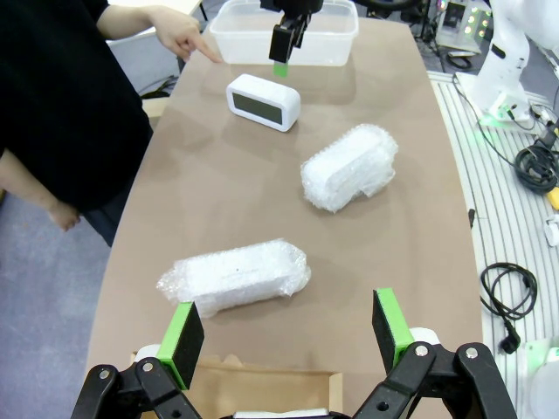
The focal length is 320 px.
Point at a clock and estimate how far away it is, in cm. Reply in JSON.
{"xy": [263, 102], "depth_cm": 54.0}
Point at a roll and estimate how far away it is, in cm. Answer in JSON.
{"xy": [234, 278], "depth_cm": 37.1}
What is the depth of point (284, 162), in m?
0.547
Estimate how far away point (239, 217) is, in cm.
50.0
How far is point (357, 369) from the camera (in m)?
0.382
